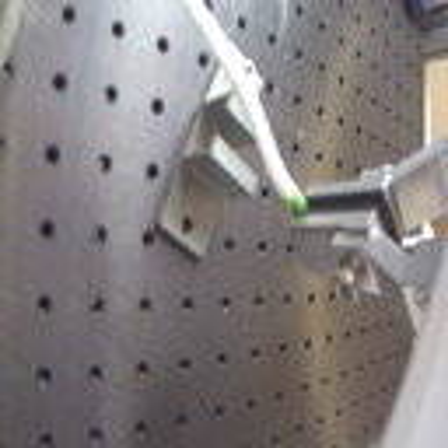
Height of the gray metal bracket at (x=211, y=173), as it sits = 1.1 inches
